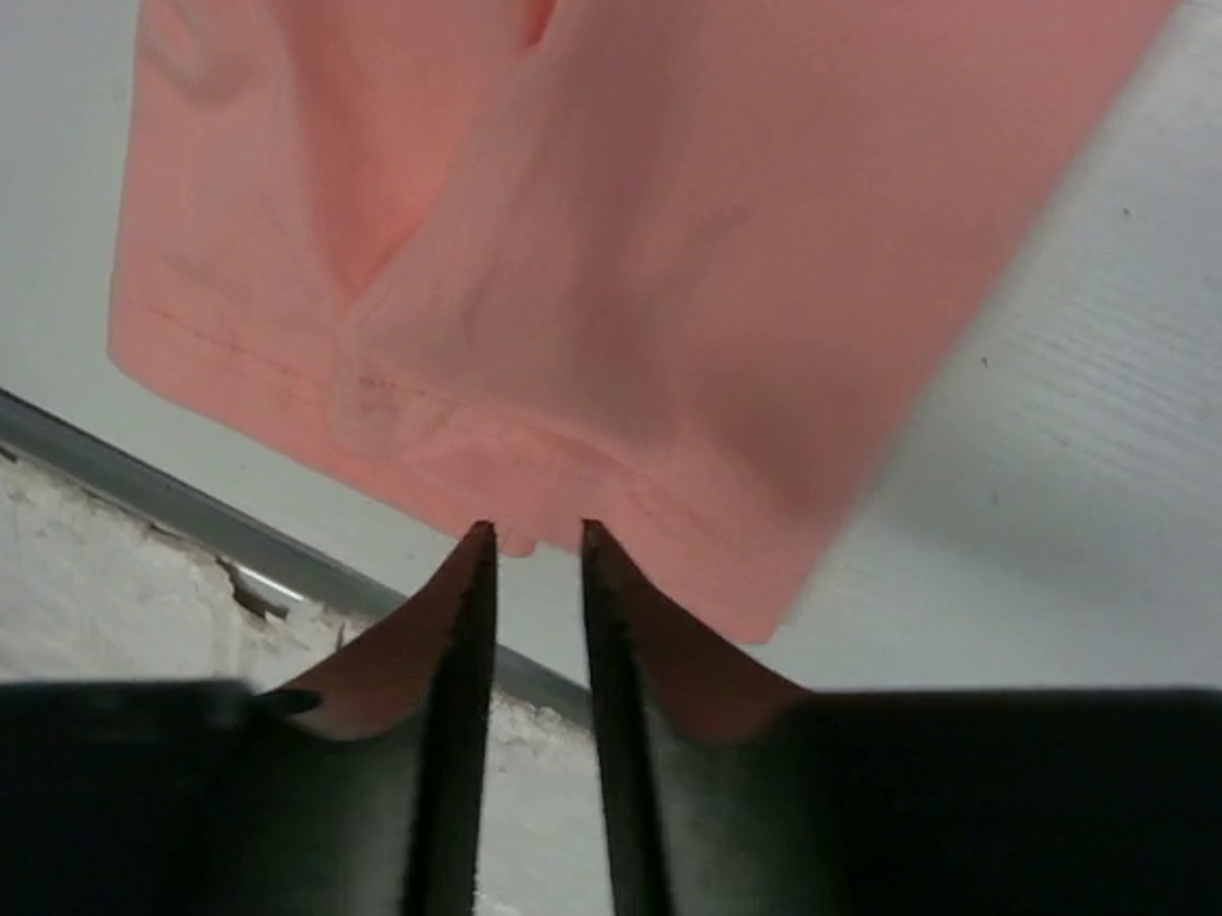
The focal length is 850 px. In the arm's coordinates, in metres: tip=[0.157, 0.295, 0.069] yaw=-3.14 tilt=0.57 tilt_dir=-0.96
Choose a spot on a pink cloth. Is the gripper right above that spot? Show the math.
Pink cloth: at (554, 207)
Going straight down, the gripper lands at: (624, 406)
Error right in the picture ≈ -0.015 m
Error up in the picture ≈ 0.045 m
Picture right, in the arm's axes = (cos(yaw), sin(yaw)) = (cos(-3.14), sin(-3.14)) = (-1.000, -0.002)
Picture up, in the arm's axes = (-sin(yaw), cos(yaw)) = (0.002, -1.000)
Move = error right × picture right + error up × picture up = -0.015 × (-1.000, -0.002) + 0.045 × (0.002, -1.000) = (0.015, -0.045) m
Target = tip + move = (0.157, 0.295) + (0.015, -0.045) = (0.172, 0.250) m
Length of the move = √(0.015² + (-0.045)²) = 0.047 m
Lined up (within 0.02 m)? 0.047 ≥ 0.02, so no
